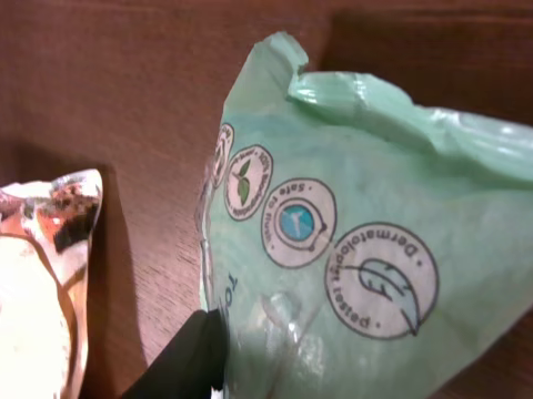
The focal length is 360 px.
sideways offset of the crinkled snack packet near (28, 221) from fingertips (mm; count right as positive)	-123
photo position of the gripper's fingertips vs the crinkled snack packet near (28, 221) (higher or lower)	lower
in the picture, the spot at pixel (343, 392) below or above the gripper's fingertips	below
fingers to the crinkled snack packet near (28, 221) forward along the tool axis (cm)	9.4
